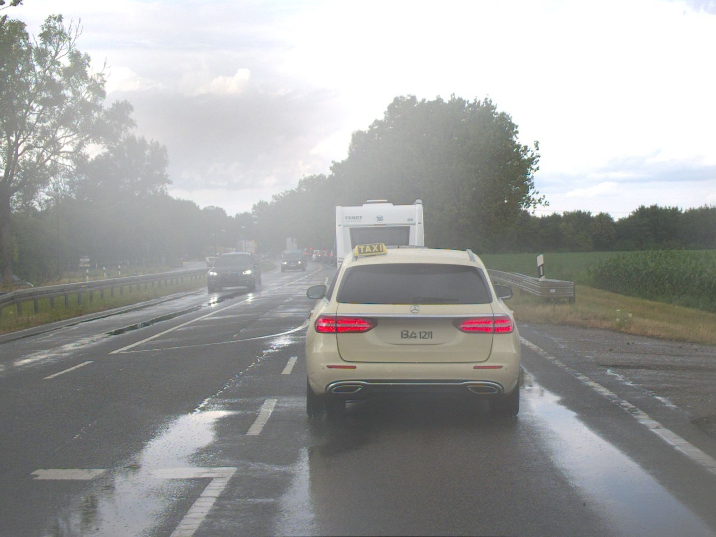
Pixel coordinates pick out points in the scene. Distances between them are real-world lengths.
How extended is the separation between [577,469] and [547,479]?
16.8 inches

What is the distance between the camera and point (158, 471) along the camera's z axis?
10.3 meters

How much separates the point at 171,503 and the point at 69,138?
50.3m

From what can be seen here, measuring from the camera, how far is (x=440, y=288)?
12.3m

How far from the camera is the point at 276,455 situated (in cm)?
1129

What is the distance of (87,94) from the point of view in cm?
5715

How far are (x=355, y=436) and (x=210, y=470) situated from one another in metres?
2.29

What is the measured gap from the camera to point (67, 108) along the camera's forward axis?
6066 cm

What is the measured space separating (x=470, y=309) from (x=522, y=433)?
42.0 inches

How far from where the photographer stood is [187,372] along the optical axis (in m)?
18.2

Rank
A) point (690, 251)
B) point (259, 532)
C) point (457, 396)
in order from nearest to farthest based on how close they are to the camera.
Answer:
point (259, 532) < point (457, 396) < point (690, 251)

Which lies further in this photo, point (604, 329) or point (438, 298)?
point (604, 329)

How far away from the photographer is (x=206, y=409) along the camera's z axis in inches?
563

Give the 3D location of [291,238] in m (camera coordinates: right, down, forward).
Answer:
(-0.53, -0.23, 12.20)

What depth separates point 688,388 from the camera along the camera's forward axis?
1610 centimetres

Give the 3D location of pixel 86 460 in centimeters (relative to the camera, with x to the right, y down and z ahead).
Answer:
(-193, 135, 1090)

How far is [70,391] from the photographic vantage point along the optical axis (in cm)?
1658

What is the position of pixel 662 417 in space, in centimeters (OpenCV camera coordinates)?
(268, 130, 1346)

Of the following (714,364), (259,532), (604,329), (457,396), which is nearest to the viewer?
(259,532)

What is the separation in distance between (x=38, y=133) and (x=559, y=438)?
1944 inches

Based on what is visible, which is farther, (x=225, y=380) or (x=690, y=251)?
(x=690, y=251)

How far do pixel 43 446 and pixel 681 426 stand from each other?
5.20 m

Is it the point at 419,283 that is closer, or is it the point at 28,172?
the point at 419,283
